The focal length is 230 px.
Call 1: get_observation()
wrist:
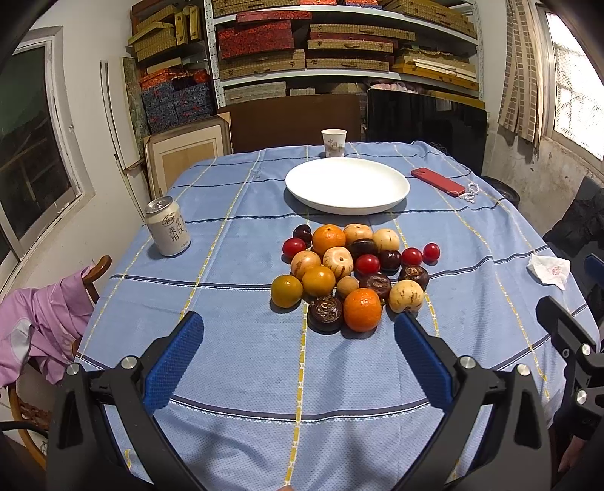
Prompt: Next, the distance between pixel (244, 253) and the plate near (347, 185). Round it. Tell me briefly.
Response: Roughly 28 cm.

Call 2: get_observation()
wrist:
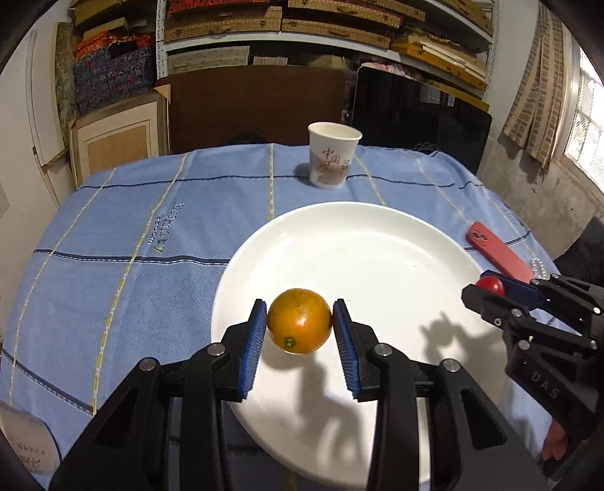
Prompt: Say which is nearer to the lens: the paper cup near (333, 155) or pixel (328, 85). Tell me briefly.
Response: the paper cup near (333, 155)

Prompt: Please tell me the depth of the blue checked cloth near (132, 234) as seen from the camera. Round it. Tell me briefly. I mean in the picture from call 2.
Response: It's 23 cm away.

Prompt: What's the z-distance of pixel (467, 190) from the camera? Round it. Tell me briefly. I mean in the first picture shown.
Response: The depth is 47 cm.

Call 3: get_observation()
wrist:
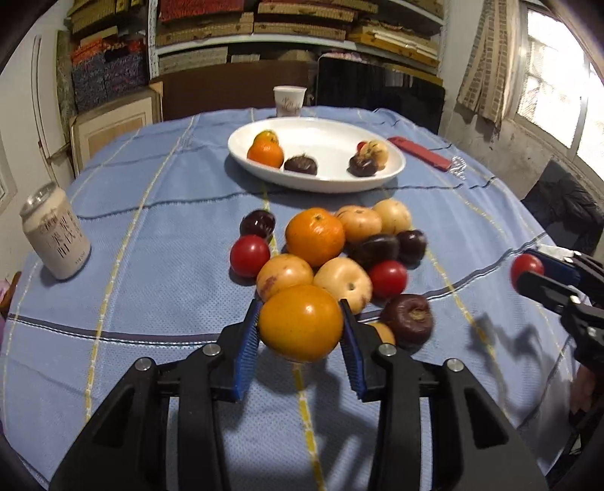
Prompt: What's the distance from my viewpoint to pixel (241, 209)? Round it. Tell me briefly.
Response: Estimated at 24 cm.

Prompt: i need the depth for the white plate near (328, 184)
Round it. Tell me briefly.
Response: 23 cm.

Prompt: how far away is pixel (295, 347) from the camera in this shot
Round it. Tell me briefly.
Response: The depth is 9 cm.

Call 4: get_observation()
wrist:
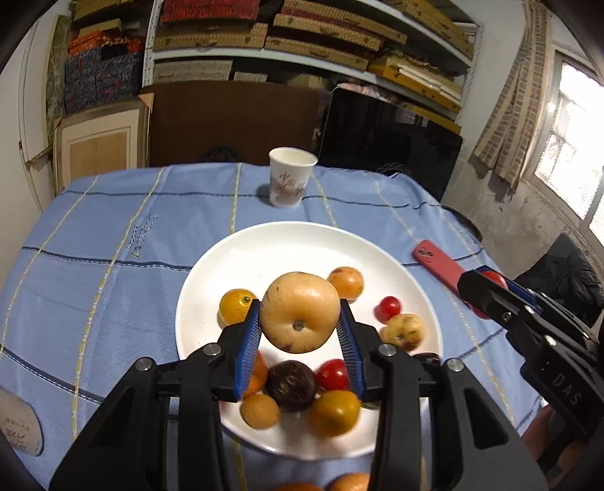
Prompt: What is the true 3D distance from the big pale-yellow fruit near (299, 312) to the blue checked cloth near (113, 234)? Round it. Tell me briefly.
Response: They're about 30 cm apart.

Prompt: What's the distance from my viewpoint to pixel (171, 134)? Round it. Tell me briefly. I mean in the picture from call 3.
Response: 43 cm or so.

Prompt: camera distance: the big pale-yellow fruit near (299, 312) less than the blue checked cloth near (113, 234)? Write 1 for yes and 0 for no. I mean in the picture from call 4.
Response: 1

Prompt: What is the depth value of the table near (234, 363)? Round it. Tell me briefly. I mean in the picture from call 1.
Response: Estimated at 22 cm.

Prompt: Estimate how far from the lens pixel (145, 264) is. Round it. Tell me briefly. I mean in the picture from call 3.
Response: Roughly 18 cm.

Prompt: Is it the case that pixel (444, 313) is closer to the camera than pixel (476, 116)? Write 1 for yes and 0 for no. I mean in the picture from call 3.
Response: 1

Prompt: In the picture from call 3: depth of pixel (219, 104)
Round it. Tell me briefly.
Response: 103 cm from the camera.

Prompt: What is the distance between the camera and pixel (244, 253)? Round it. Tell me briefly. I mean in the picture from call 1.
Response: Depth: 35 cm.

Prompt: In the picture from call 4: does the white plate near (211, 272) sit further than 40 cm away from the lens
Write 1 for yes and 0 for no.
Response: 0

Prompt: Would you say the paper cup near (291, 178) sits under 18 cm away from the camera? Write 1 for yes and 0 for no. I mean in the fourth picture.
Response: 0

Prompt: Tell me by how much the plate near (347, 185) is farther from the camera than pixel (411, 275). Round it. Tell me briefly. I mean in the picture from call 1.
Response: 23 cm behind.

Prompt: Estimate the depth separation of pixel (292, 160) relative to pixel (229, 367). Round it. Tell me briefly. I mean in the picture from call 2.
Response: 31 cm more distance.

